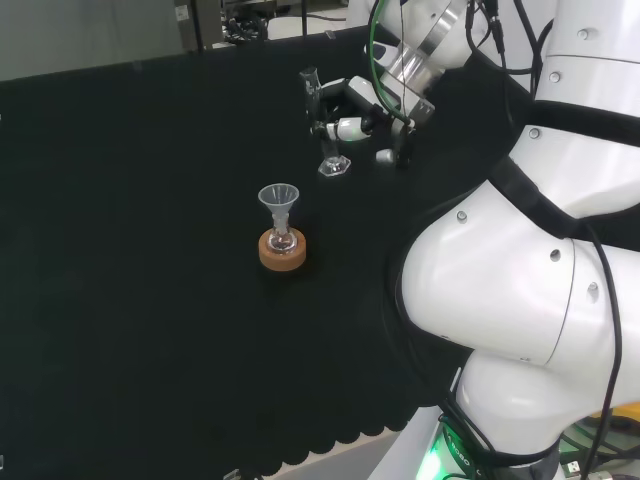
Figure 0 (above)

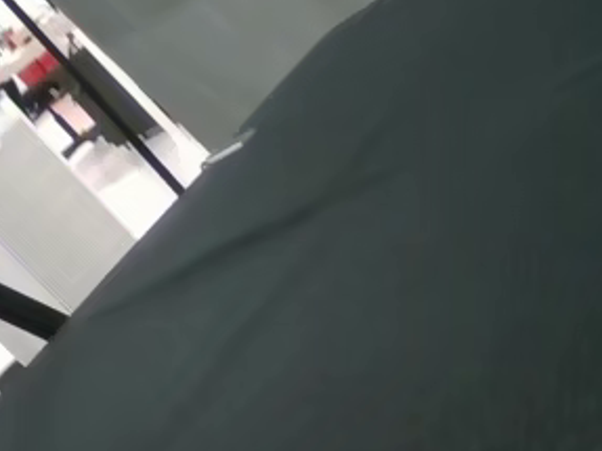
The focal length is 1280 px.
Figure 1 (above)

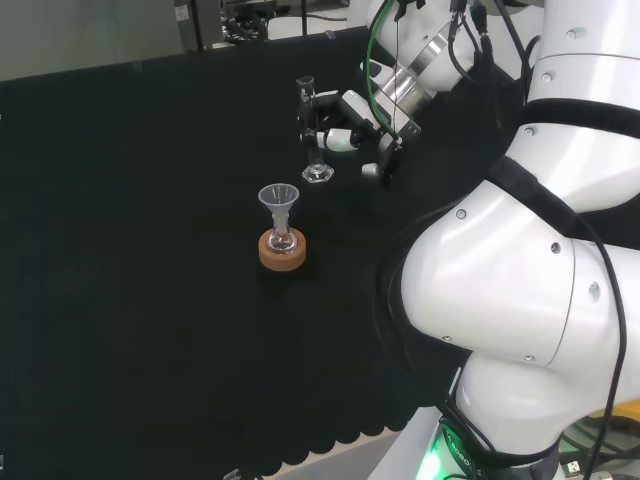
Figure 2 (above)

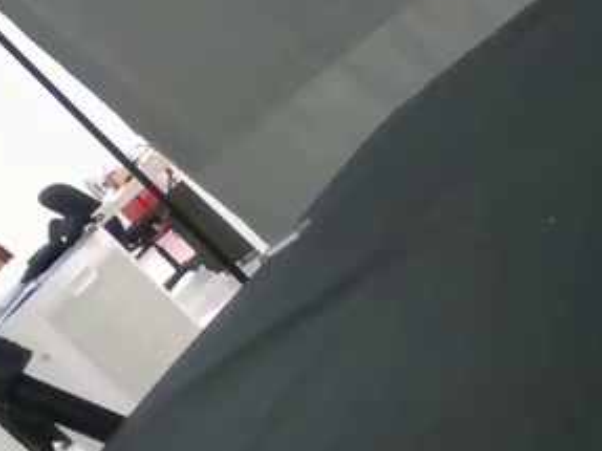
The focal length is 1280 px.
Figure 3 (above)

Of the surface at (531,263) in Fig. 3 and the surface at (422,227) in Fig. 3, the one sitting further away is the surface at (422,227) in Fig. 3.
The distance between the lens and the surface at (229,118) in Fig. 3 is two hundred twenty-nine centimetres.
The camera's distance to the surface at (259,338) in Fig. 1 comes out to fifty-one centimetres.
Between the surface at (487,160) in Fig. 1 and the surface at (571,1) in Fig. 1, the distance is fourteen centimetres.
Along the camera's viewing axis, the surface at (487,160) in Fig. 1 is forty-nine centimetres out.
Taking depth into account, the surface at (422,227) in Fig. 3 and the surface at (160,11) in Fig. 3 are one hundred seventy centimetres apart.
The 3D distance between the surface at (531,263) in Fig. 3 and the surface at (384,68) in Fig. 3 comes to one hundred sixty-three centimetres.
